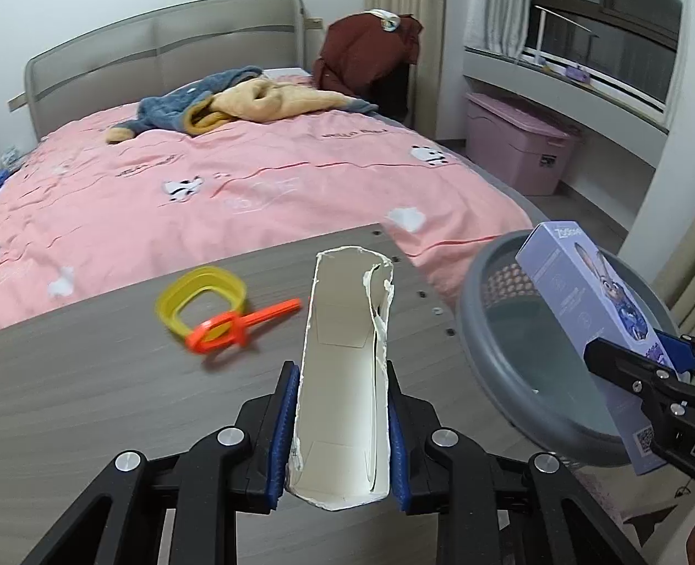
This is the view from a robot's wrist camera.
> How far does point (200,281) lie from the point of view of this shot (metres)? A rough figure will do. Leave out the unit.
0.29
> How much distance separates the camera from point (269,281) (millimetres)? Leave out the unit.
302
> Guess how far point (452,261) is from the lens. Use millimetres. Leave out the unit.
498
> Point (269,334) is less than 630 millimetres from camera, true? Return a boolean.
true
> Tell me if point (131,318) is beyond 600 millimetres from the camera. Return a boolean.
false
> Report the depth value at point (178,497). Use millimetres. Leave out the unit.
51
